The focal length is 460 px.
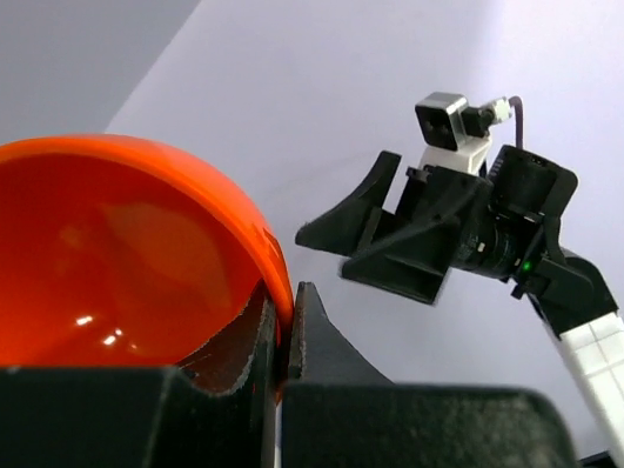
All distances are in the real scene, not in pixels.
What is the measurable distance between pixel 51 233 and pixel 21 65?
1.576 feet

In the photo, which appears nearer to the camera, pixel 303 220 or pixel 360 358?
pixel 360 358

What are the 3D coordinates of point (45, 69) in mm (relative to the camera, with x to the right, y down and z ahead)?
(-330, -203, 562)

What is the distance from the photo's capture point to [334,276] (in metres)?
0.76

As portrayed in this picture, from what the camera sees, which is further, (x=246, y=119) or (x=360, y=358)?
(x=246, y=119)

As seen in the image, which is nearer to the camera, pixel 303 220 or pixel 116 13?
pixel 116 13

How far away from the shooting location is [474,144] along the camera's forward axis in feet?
1.23

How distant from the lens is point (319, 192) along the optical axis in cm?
74.1

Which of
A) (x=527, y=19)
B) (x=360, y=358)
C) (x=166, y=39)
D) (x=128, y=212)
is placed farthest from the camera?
(x=166, y=39)

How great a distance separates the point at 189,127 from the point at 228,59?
0.12m

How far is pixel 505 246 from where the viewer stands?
40.9 cm

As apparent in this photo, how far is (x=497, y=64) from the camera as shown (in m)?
0.68

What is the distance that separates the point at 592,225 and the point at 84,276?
0.74 m

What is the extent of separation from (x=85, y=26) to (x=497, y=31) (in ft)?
1.85

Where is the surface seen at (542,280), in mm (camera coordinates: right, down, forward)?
(199, 40, 397)

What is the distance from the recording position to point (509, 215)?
411 millimetres

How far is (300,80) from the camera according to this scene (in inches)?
28.01

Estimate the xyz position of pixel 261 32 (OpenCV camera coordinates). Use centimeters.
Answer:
(-7.8, -30.9, 70.4)

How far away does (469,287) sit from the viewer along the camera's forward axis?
29.02 inches

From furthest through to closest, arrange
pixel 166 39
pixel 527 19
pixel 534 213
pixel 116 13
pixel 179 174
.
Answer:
pixel 166 39
pixel 527 19
pixel 116 13
pixel 534 213
pixel 179 174

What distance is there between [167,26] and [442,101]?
0.50 meters

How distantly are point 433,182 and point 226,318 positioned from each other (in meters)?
0.25

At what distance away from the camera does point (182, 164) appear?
0.12m
